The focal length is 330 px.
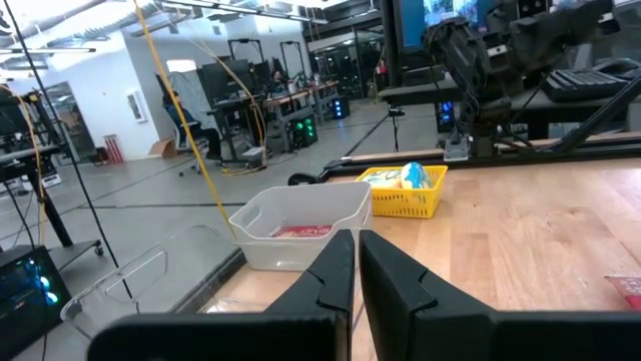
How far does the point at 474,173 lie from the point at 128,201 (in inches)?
168.17

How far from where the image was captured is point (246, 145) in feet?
15.293

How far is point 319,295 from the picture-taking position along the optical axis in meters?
0.064

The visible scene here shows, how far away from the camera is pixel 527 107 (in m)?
0.860

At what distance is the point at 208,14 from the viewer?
5123mm

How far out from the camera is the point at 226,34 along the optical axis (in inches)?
207.80

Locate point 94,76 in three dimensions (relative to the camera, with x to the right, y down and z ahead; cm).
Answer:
(-378.2, -177.0, 530.9)

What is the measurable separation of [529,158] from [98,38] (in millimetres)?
6415

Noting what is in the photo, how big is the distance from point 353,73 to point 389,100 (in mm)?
4517

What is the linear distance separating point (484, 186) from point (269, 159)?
4049mm

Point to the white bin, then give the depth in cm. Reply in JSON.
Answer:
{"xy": [301, 226], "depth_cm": 55.9}

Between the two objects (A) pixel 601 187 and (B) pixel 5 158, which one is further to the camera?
(B) pixel 5 158

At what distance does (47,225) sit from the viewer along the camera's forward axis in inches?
118.14

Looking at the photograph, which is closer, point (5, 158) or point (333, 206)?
point (333, 206)

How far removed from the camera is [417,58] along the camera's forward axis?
111.0 cm

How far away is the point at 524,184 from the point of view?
56.4cm

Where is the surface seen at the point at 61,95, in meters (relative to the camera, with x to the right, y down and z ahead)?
(-4.340, -1.458, 5.319)

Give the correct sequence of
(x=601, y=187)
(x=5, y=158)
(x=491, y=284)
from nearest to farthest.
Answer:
(x=491, y=284), (x=601, y=187), (x=5, y=158)
